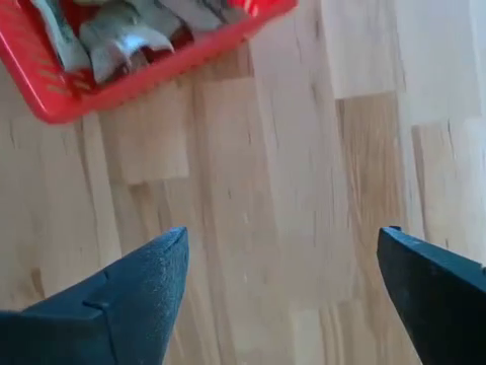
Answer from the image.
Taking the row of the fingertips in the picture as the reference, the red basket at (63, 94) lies above it.
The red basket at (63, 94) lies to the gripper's left.
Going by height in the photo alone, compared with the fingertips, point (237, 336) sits lower.
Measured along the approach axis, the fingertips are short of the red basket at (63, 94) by 48 mm.
